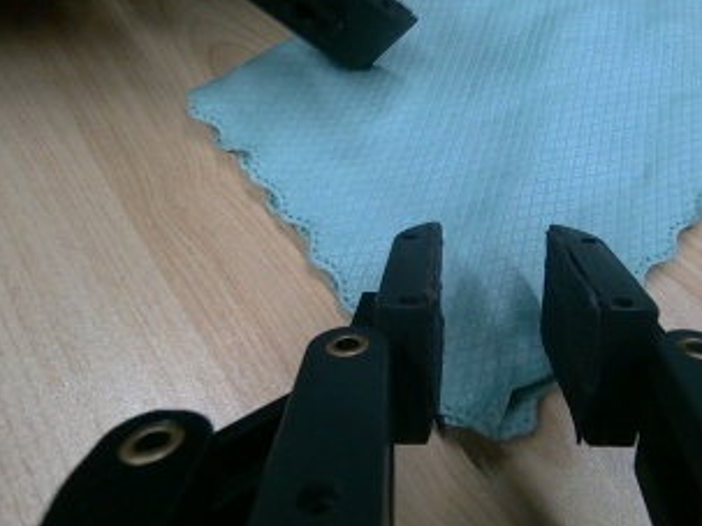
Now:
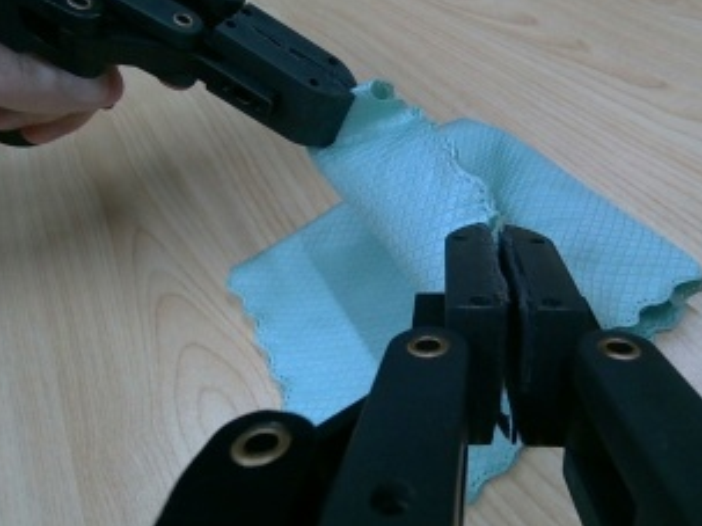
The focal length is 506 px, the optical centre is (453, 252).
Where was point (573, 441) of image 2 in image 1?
on the gripper
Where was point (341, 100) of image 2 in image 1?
moved
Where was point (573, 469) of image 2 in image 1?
on the gripper
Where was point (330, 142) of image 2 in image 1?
moved
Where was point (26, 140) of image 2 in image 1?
out of view
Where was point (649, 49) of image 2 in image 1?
out of view
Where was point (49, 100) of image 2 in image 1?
out of view
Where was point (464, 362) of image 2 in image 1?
on the gripper
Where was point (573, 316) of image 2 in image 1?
on the gripper
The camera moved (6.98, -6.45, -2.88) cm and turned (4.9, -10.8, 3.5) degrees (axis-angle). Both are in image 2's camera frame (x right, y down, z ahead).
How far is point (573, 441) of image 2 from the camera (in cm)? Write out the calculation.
In image 1: it moves with the camera, so can't triangulate
Depth by eye ~ 7.4 cm
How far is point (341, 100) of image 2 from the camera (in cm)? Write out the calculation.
In image 1: it moved, so can't triangulate
Depth by eye ~ 14.6 cm
